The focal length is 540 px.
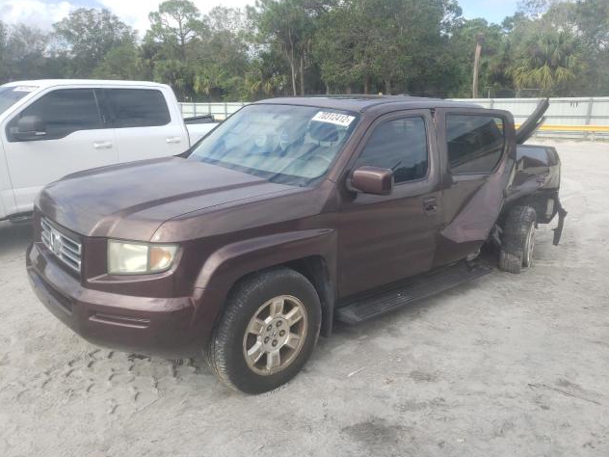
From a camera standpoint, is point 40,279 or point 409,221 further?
point 409,221

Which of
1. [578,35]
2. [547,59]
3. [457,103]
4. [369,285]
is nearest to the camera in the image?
[369,285]

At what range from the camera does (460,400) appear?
3295 mm

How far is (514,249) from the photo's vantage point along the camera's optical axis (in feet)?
18.2

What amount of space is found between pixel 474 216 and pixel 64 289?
327 centimetres

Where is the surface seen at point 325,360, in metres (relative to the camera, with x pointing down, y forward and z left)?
(0.91, 3.74, -0.14)

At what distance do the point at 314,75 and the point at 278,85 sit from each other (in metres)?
3.22

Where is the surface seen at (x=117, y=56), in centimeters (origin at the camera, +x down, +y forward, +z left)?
(-2168, 6838, 2362)

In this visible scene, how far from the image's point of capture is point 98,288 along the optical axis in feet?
9.50

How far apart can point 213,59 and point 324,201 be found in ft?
181

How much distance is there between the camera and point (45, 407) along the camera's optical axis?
10.2 feet

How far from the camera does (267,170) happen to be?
371cm

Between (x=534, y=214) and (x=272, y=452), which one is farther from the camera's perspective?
(x=534, y=214)

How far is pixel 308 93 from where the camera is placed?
146ft

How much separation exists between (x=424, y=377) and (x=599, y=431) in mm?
1024

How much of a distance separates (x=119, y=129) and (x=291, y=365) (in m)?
4.50

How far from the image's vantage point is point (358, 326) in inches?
170

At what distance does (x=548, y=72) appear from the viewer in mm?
32563

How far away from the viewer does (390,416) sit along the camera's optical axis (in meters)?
3.13

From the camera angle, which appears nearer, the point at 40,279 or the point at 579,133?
the point at 40,279

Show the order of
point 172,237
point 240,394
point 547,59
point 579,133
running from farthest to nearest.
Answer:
point 547,59
point 579,133
point 240,394
point 172,237

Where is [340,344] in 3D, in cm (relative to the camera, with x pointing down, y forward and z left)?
(85, 398, -26)

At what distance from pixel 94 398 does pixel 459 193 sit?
308 centimetres
